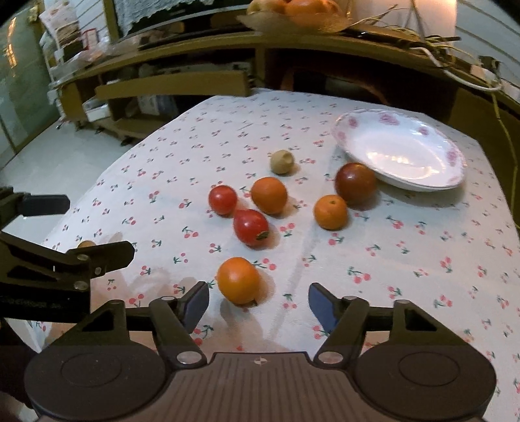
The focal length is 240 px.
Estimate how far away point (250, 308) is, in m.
0.168
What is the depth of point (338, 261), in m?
0.187
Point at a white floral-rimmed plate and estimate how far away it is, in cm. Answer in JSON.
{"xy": [409, 154], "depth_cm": 26.2}
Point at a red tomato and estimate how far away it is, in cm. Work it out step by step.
Pixel: (223, 198)
Edge pixels: (222, 185), (222, 215)
Size in the image = 215 - 185 = 30 px
Actual size ≈ 2.8 cm
Depth = focal length * actual size / size in the image = 240 * 2.8 / 30 = 22.4 cm
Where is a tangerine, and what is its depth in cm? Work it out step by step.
Pixel: (237, 277)
Edge pixels: (222, 264), (255, 297)
Size in the image = sqrt((255 - 222)^2 + (297 - 264)^2) = 47 px
Actual size ≈ 3.3 cm
Depth = focal length * actual size / size in the image = 240 * 3.3 / 47 = 16.9 cm
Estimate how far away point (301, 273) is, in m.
0.183
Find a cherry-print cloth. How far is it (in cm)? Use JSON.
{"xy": [443, 251], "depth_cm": 17.7}
